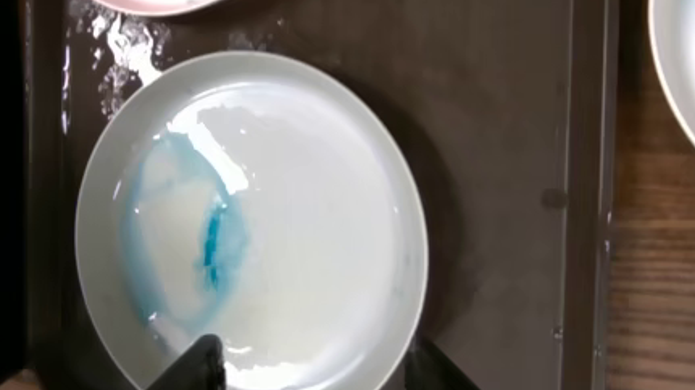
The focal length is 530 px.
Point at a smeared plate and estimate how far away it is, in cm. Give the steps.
Position in the image: (252, 231)
Edge pixels: (94, 152), (412, 333)
Span in the image = √((412 − 94)² + (333 − 152)²) = 366 px
True span ≈ 18.9 cm
Distance = focal length × true span ÷ span in the image = 530 × 18.9 ÷ 366 = 27.4 cm
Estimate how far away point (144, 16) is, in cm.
28.9
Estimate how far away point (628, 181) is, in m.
0.211
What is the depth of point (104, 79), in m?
0.297
